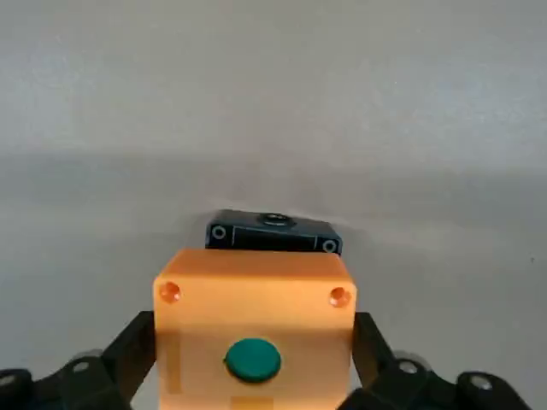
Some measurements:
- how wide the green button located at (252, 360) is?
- 2.2 cm
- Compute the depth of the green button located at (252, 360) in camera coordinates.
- 12.9 cm
